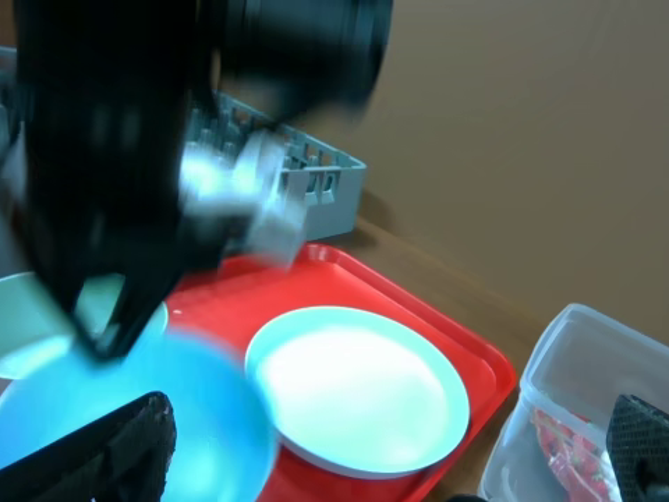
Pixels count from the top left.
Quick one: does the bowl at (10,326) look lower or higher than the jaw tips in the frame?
higher
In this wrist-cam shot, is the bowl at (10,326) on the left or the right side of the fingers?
left
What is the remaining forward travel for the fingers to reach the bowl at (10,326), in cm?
18.1
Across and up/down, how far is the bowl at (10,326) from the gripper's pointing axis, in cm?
26.0 left / 10.3 down
